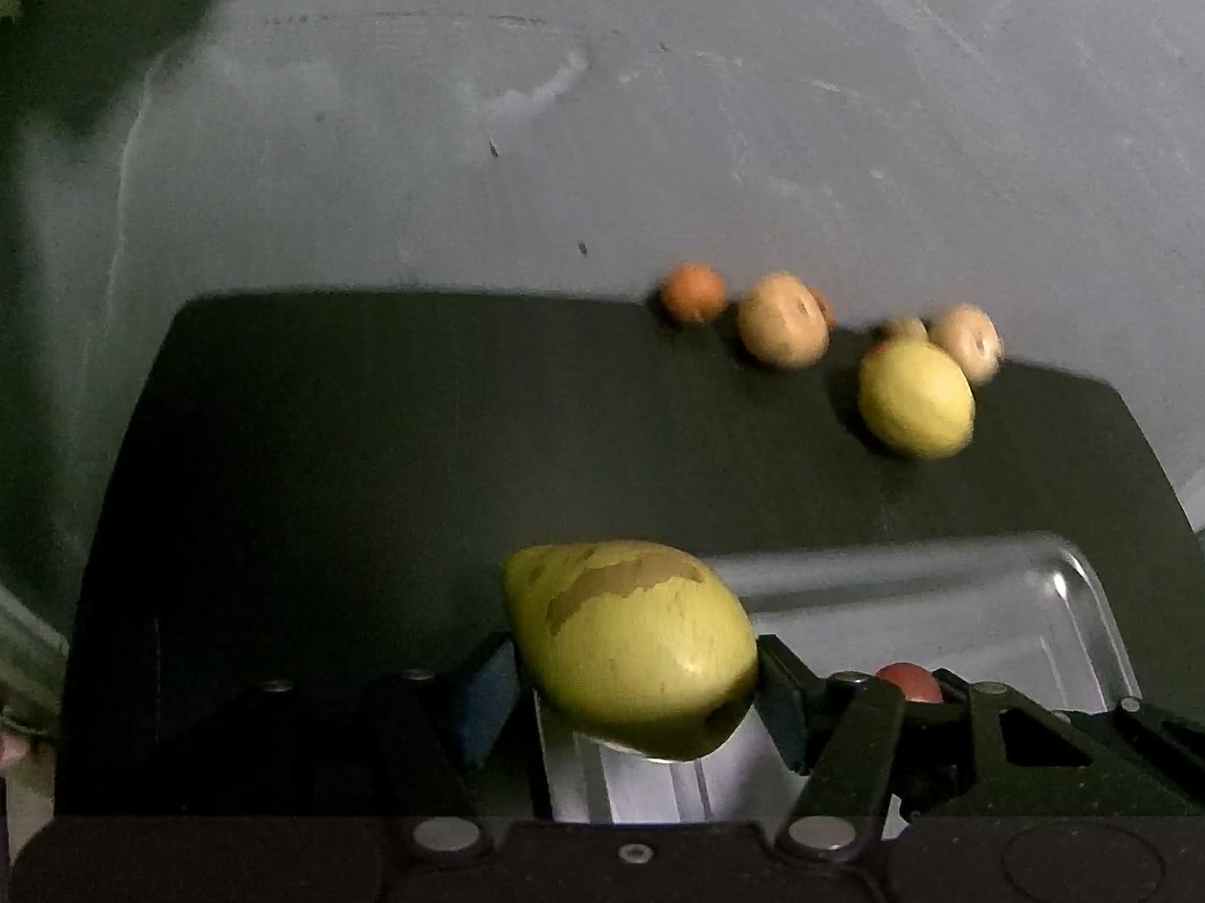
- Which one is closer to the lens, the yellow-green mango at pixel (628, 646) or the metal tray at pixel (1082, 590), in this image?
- The yellow-green mango.
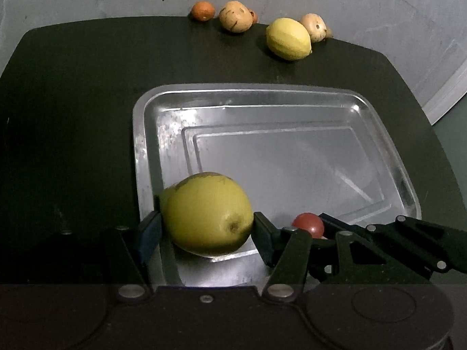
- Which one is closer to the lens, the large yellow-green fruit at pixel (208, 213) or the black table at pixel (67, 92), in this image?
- The large yellow-green fruit.
